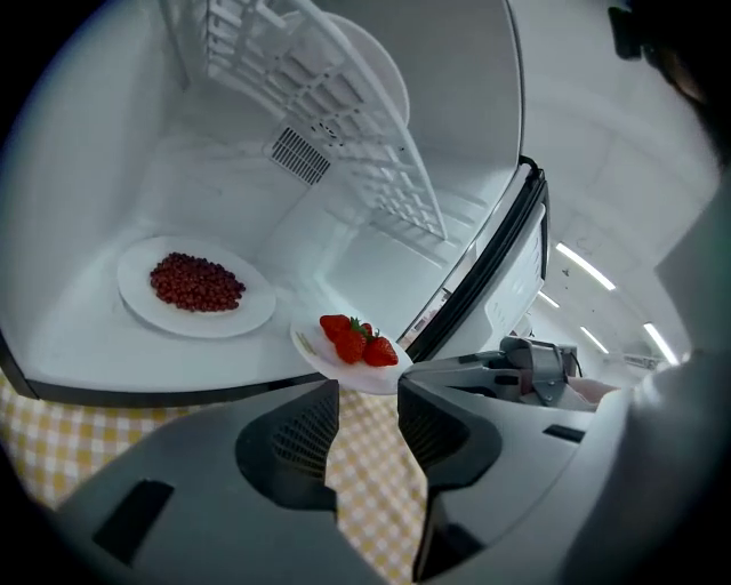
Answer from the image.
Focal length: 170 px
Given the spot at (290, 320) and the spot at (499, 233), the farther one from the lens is the spot at (499, 233).
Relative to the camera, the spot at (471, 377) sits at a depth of 0.135 m.
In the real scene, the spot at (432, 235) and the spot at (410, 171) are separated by 0.142 m, point to point.
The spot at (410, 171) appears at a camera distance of 0.143 m.
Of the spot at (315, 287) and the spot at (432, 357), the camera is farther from the spot at (315, 287).
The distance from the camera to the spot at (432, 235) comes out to 0.267 m.
